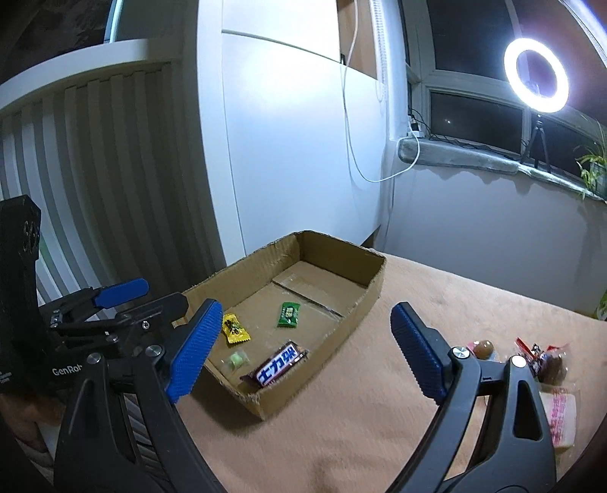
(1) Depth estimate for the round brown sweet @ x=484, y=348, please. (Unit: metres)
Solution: 0.201
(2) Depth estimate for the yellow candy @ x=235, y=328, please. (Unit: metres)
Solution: 0.272
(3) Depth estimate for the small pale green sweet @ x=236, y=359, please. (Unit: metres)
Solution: 0.229
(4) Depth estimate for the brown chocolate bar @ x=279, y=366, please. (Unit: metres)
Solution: 0.210
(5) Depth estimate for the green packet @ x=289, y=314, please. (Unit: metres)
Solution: 0.301
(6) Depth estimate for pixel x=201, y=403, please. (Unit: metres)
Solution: 0.187
